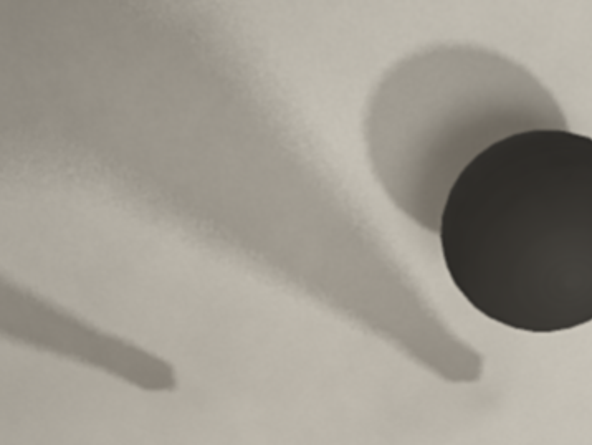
- Camera distance of the surface at (424, 123), in centimeters? Tell me briefly.
- About 10.8cm from the camera.
- What's the z-distance of the ball at pixel (544, 230) from the camera, in centimeters? Answer in a sentence.
- Its depth is about 8.1cm.
- Find the distance between the ball at pixel (544, 230) and the surface at (43, 214). Measure in centimeters. Answer in a sentence.
- My estimate is 9.0cm.
